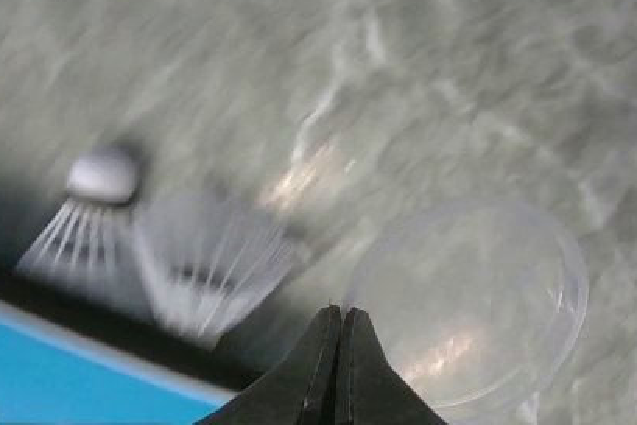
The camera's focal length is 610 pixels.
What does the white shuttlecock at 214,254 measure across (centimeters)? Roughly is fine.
Approximately 7 cm.
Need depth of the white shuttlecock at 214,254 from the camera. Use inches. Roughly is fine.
Approximately 11 in.
